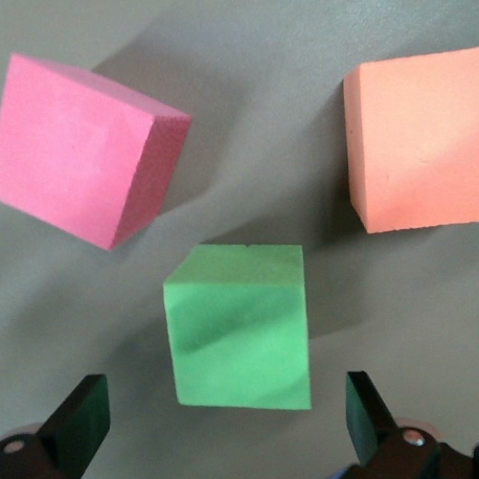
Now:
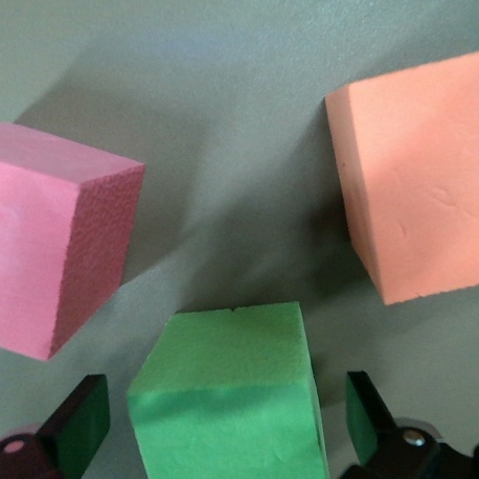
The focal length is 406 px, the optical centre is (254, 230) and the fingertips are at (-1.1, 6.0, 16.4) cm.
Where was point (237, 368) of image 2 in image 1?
[250, 276]
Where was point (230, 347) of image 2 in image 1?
[245, 265]
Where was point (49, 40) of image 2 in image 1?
[129, 7]
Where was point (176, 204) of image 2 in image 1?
[212, 153]
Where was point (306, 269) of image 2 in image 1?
[311, 219]
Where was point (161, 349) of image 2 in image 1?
[190, 263]
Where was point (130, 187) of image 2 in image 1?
[180, 132]
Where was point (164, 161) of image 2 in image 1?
[208, 116]
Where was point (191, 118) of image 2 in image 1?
[234, 84]
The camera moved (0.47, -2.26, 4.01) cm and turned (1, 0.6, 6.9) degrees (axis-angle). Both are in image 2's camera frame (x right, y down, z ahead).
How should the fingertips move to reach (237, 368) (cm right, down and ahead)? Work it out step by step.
Same point in image 1: (250, 276)
Lens distortion: small
Corrected for the turn = (250, 276) rotated by (-1, -0.6, -6.9) degrees = (252, 284)
Parallax in y = 284 - 368 = -84 px
Pixels from centre = 284 - 230 = 54 px
Depth = (focal length × move down - pixels from centre × move ahead) / parallax = (406 × (-2.26) - 54 × 4.01) / (-84) = (-917.56 - 216.54) / (-84) = -1134.1 / (-84) = 13.5 cm
Right of the camera = (x - centre x) × depth / focal length = (237 - 254) × 13.5 / 406 = -0.6 cm
Down from the camera = (y - centre y) × depth / focal length = (368 - 230) × 13.5 / 406 = 4.6 cm
From the fingertips = (right, down, depth) - fingertips = (-0.6, 4.6, 13.5) - (-1.1, 6.0, 16.4) = (0.5, -1.4, -2.9) cm
Would closing now pinch that exact spot? maybe
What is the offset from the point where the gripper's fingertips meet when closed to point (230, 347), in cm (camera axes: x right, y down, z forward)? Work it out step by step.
Same point in image 1: (245, 265)
Lens distortion: small
Corrected for the turn = (245, 265) rotated by (-1, -0.6, -6.9) degrees = (245, 273)
Parallax in y = 273 - 347 = -74 px
Pixels from centre = 273 - 230 = 43 px
Depth = (focal length × move down - pixels from centre × move ahead) / parallax = (406 × (-2.26) - 43 × 4.01) / (-74) = (-917.56 - 172.43) / (-74) = -1089.99 / (-74) = 14.7 cm
Right of the camera = (x - centre x) × depth / focal length = (230 - 254) × 14.7 / 406 = -0.9 cm
Down from the camera = (y - centre y) × depth / focal length = (347 - 230) × 14.7 / 406 = 4.2 cm
From the fingertips = (right, down, depth) - fingertips = (-0.9, 4.2, 14.7) - (-1.1, 6.0, 16.4) = (0.2, -1.8, -1.7) cm
Would closing now pinch that exact spot? no
